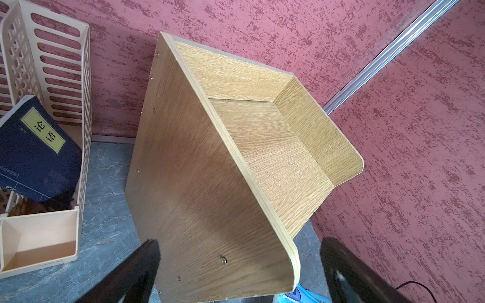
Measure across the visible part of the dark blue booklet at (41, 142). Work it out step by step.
Physical size ≈ 16.6 cm
Endpoints: (41, 103), (41, 202)
Size in pixels = 202 − 103 = 99 px
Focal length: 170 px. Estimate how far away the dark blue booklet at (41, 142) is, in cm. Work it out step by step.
Distance = focal length × physical size ÷ size in pixels = 170 × 16.6 ÷ 99 = 28.5 cm
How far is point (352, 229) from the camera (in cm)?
70.2
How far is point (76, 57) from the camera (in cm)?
34.1
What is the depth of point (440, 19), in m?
0.535
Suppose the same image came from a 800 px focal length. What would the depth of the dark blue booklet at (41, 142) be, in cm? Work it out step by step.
Distance = focal length × physical size ÷ size in pixels = 800 × 16.6 ÷ 99 = 134.1 cm
